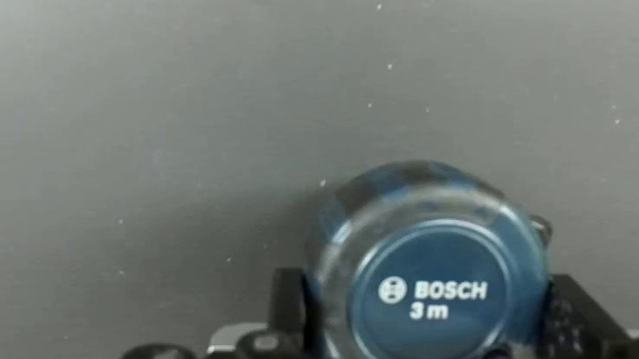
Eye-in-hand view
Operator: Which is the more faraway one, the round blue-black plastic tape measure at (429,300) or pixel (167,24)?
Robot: Pixel (167,24).
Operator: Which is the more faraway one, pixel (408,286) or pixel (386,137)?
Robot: Pixel (386,137).
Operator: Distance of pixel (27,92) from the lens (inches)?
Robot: 7.6 inches.
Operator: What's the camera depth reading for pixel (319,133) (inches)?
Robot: 7.9 inches.
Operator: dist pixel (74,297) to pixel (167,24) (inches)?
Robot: 3.6 inches.
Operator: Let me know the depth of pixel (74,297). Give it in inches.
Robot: 8.0 inches.
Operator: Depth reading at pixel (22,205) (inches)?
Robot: 7.7 inches.
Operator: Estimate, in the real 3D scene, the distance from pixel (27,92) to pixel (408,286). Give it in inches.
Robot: 5.0 inches.
